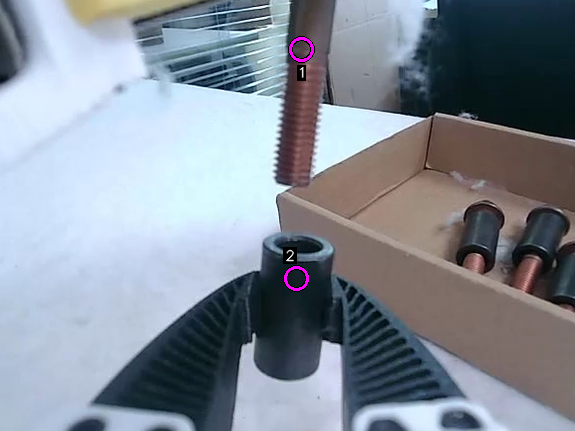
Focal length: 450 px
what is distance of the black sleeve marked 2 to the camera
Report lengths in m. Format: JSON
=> {"answer_m": 0.118}
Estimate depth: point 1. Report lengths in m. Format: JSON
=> {"answer_m": 0.090}
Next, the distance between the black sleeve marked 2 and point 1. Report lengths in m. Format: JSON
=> {"answer_m": 0.058}
